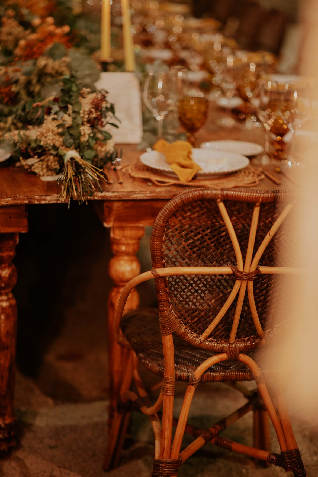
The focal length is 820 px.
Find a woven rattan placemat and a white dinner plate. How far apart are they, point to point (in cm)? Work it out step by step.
Woven rattan placemat: pixel (215, 182), depth ≈ 197.8 cm
White dinner plate: pixel (201, 159), depth ≈ 211.2 cm
Gap in the image plane ≈ 7.3 cm
Depth gap = 211.2 − 197.8 = 13.4 cm
Distance = √(gap in the image plane² + depth gap²) = √(7.3² + 13.4²) = 15.3 cm
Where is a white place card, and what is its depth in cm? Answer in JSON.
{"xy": [123, 105], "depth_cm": 236.7}
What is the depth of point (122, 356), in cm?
206.4
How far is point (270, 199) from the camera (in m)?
1.629
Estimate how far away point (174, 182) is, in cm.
194.8
